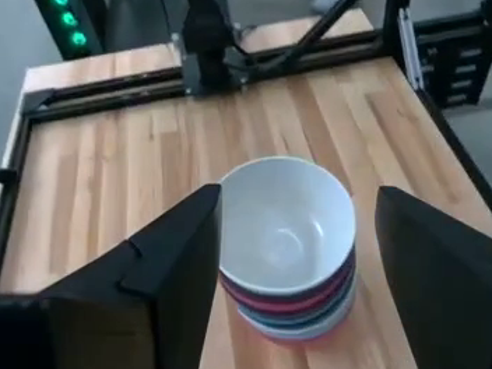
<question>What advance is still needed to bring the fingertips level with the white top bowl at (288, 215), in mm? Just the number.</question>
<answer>352</answer>
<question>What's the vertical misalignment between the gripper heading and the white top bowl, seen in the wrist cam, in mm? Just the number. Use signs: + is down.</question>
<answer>+211</answer>
